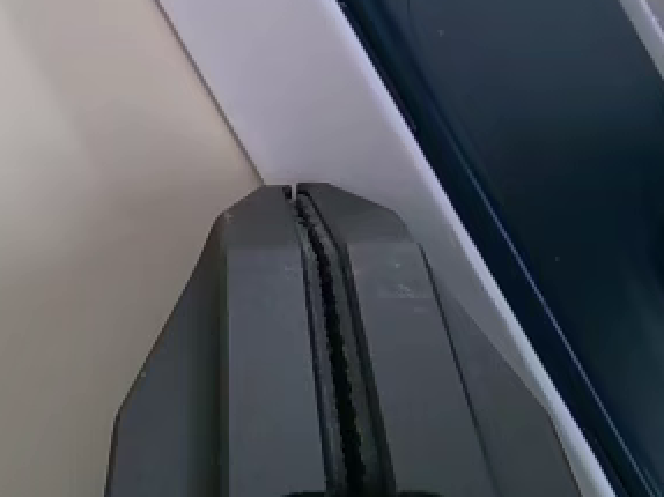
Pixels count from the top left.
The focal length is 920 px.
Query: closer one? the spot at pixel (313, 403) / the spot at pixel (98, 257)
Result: The spot at pixel (313, 403)
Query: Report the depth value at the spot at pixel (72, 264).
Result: Around 9.0 cm
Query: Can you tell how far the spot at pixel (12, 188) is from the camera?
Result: Around 8.8 cm
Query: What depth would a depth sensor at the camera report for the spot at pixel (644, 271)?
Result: Around 12.0 cm
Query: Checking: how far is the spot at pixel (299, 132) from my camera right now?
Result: Around 10.1 cm
